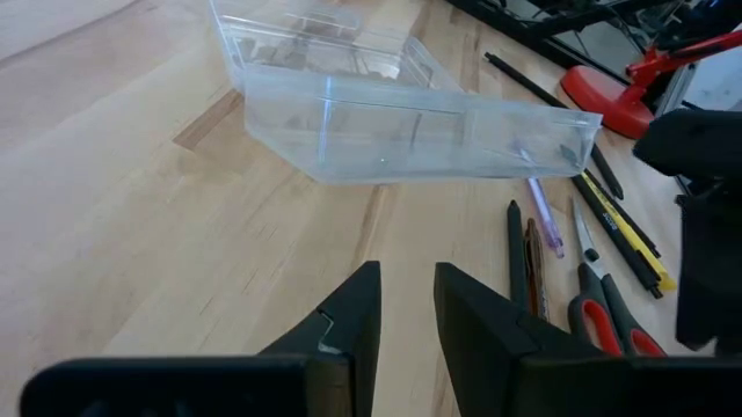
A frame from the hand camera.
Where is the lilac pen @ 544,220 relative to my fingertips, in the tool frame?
Right: 4.6 inches / down: 1.8 inches / forward: 6.6 inches
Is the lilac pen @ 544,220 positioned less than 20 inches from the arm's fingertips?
Yes
